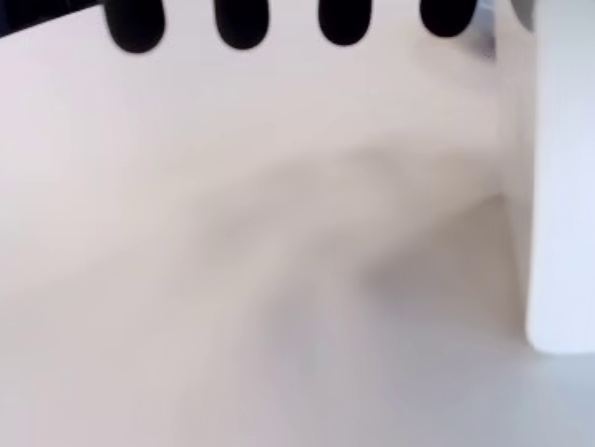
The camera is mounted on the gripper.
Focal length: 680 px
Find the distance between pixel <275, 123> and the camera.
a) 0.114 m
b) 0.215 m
b

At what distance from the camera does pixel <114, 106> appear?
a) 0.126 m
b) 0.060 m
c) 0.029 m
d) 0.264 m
d

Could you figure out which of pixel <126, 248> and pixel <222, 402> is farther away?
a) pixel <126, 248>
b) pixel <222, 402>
a

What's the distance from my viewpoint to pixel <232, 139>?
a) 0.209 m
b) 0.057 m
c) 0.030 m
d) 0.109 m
a

